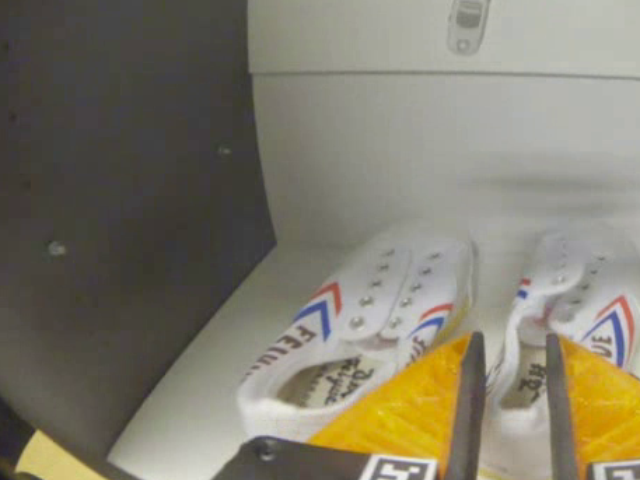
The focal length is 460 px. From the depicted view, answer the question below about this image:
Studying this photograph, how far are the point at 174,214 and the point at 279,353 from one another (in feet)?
0.375

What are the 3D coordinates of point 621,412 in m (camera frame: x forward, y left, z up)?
(0.086, -0.064, -0.052)

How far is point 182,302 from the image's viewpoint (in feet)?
0.925

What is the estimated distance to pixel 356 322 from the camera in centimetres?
25.1

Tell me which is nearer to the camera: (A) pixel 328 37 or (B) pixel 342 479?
(B) pixel 342 479

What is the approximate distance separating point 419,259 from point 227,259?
13.8 cm

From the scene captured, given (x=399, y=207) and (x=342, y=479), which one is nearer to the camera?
(x=342, y=479)

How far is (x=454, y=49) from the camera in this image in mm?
266

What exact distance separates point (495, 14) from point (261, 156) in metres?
0.214

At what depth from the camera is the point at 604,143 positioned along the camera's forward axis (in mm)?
262

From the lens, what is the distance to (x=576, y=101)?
254 mm

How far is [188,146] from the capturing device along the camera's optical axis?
280 mm

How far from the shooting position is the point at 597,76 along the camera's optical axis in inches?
9.39

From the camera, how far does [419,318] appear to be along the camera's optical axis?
239 mm

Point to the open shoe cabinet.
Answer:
[76,98]

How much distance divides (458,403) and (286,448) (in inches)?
1.84

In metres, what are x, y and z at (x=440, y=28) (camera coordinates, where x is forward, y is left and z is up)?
(0.262, -0.069, 0.157)

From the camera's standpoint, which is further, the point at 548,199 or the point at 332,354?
the point at 548,199
